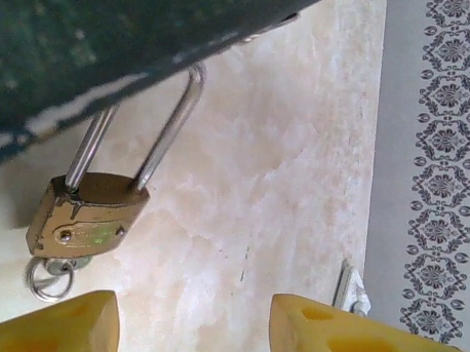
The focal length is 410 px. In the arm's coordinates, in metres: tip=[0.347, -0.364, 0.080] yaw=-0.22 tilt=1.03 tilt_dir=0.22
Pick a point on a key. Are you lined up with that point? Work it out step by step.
Key: at (52, 275)
Going straight down, the gripper lands at: (31, 263)
Offset right in the picture ≈ 0.008 m
Offset up in the picture ≈ -0.006 m
Picture right, in the arm's axes = (cos(yaw), sin(yaw)) = (cos(-0.22), sin(-0.22)) = (0.976, -0.218)
Picture up, in the arm's axes = (-sin(yaw), cos(yaw)) = (0.218, 0.976)
Move = offset right × picture right + offset up × picture up = 0.008 × (0.976, -0.218) + (-0.006) × (0.218, 0.976) = (0.006, -0.008) m
Goal = tip + move = (0.347, -0.364) + (0.006, -0.008) = (0.353, -0.372) m
Distance to move = √(0.006² + (-0.008)²) = 0.010 m
Lined up (within 0.02 m)? 0.010 < 0.02, so yes
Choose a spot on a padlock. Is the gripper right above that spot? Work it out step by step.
Padlock: at (87, 214)
Going straight down, the gripper lands at: (31, 263)
Offset right in the picture ≈ -0.001 m
Offset up in the picture ≈ 0.019 m
Picture right, in the arm's axes = (cos(yaw), sin(yaw)) = (cos(-0.22), sin(-0.22)) = (0.976, -0.218)
Picture up, in the arm's axes = (-sin(yaw), cos(yaw)) = (0.218, 0.976)
Move = offset right × picture right + offset up × picture up = -0.001 × (0.976, -0.218) + 0.019 × (0.218, 0.976) = (0.003, 0.019) m
Goal = tip + move = (0.347, -0.364) + (0.003, 0.019) = (0.350, -0.345) m
Distance to move = √(0.003² + 0.019²) = 0.019 m
Lined up (within 0.02 m)? 0.019 < 0.02, so yes
